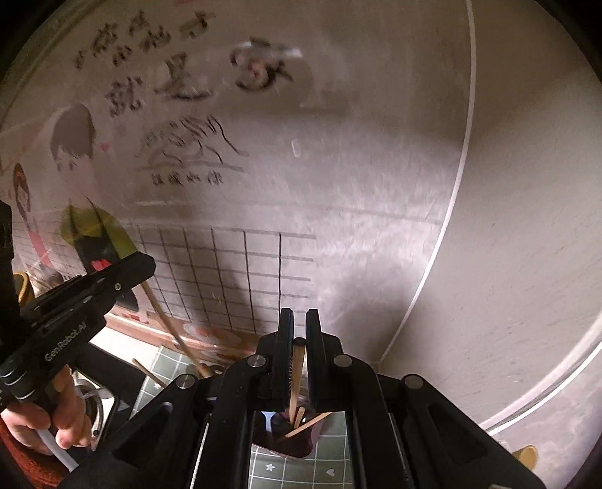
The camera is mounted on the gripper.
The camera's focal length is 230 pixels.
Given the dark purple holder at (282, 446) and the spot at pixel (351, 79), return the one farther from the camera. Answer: dark purple holder at (282, 446)
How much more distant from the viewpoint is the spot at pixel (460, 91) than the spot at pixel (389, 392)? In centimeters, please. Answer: 7.7
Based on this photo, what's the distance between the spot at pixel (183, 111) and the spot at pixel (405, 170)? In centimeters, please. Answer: 22.9
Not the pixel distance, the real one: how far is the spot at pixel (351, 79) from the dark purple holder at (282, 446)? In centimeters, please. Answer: 44.8
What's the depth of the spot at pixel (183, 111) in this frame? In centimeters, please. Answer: 17.9
